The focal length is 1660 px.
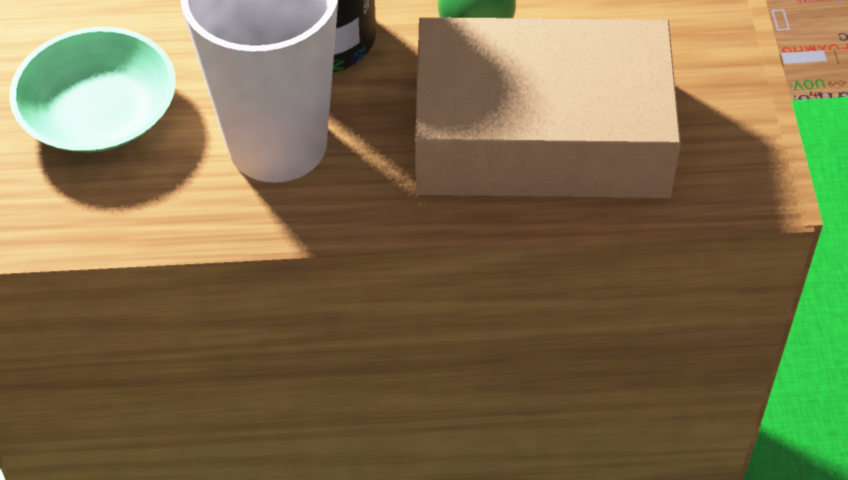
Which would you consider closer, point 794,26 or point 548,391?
point 548,391

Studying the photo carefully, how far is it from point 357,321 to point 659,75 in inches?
7.92

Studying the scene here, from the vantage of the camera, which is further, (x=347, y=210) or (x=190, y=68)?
(x=190, y=68)

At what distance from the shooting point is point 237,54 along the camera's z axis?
2.501 ft

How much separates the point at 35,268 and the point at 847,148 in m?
0.850

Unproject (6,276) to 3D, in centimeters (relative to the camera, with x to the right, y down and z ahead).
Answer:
(-20.6, 1.8, 82.2)

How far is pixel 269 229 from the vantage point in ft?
2.741

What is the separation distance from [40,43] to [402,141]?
21.1 centimetres

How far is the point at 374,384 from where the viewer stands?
0.924 metres

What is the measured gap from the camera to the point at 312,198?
0.847 metres

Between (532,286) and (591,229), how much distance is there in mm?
46

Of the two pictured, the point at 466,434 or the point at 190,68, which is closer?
the point at 190,68

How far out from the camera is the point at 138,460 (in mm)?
976

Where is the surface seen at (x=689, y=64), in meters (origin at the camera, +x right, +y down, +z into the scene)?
(0.144, -0.095, 0.901)

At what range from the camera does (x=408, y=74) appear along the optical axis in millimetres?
897

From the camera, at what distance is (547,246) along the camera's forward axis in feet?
2.721

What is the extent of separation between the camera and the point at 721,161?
0.860 metres
